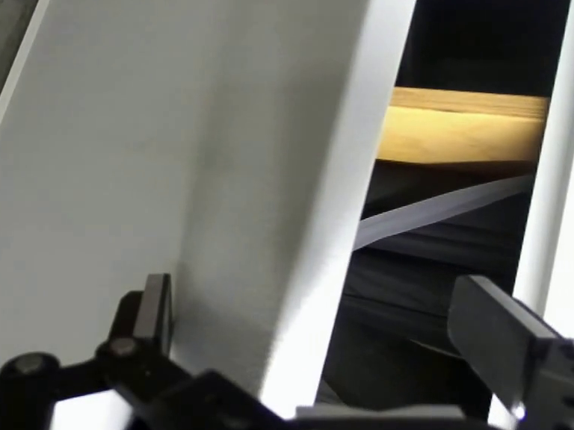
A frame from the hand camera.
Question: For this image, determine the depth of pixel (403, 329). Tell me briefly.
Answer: Roughly 65.9 centimeters.

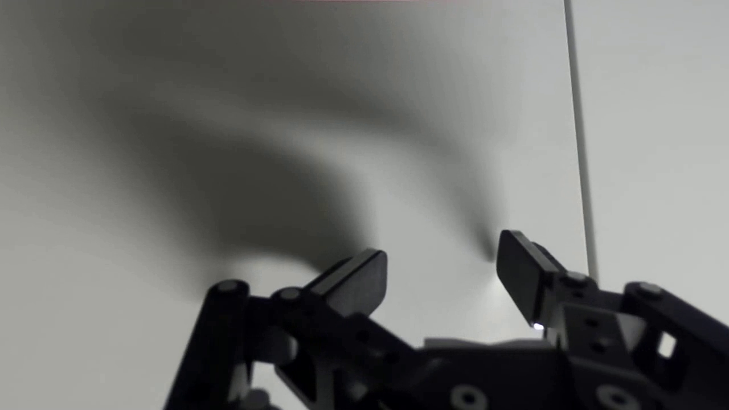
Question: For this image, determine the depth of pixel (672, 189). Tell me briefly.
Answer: Roughly 21.0 centimeters.

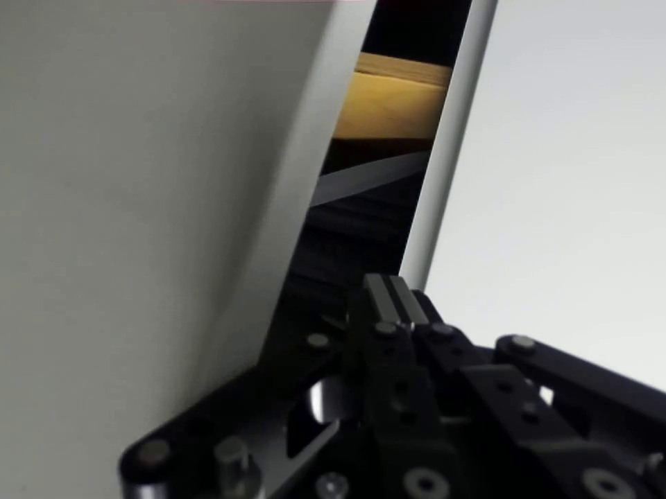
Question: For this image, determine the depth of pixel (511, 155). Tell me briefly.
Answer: Roughly 39.2 centimeters.

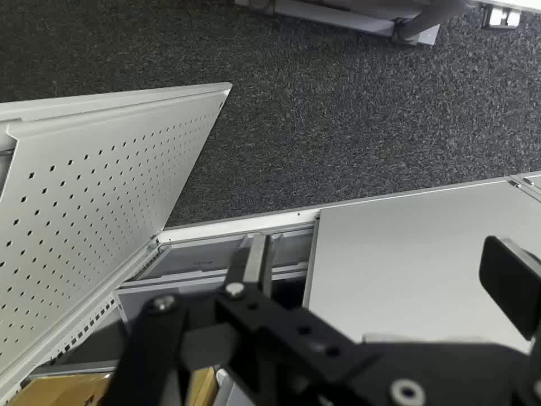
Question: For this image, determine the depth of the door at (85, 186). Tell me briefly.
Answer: Roughly 68.1 centimeters.

